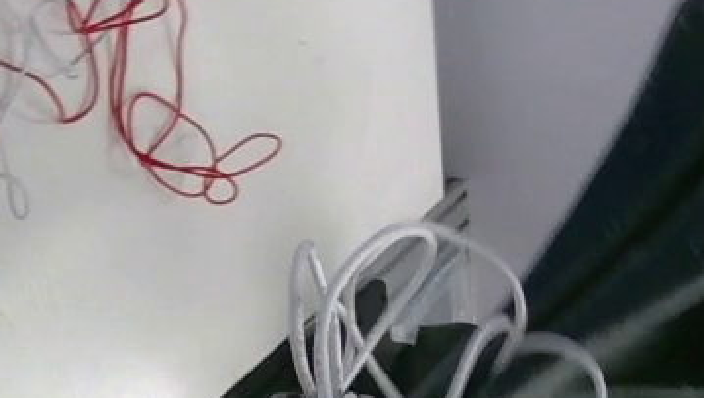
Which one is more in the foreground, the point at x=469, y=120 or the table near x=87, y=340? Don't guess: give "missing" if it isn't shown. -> table near x=87, y=340
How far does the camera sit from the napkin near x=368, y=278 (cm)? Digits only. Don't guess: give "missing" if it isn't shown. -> missing
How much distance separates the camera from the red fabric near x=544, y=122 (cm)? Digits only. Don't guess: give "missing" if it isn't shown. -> missing
